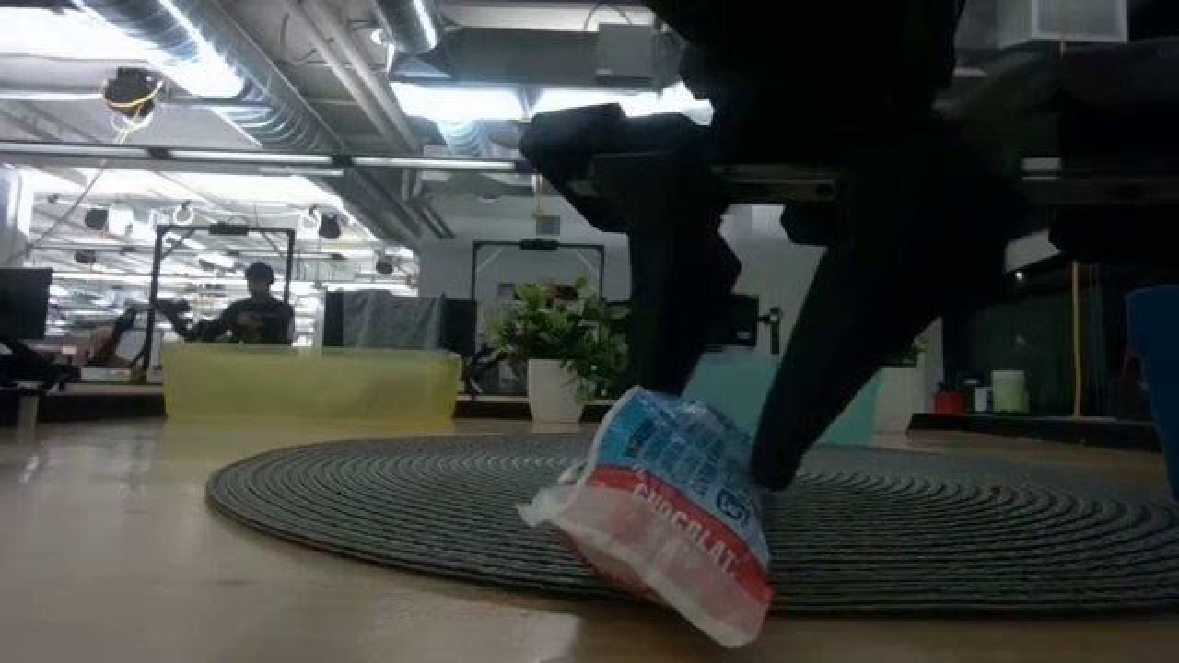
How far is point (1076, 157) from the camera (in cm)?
12.8
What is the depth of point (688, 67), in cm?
16.8
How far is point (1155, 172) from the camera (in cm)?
11.9
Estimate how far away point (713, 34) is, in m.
0.156
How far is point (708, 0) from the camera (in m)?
0.141
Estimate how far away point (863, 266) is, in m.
0.133
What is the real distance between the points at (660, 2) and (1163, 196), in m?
0.114
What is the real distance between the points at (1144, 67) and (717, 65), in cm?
9.0
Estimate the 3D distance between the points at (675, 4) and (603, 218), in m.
0.104
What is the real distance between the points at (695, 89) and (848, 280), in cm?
7.5
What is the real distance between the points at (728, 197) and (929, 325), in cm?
7.5
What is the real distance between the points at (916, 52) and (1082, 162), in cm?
4.3
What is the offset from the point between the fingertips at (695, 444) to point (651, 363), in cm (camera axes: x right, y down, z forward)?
-1.0, -2.0, 1.0
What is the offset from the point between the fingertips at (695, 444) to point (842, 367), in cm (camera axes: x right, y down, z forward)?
3.2, -2.1, -1.4
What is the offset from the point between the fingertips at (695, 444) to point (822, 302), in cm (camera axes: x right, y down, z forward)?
2.6, -3.5, -1.6
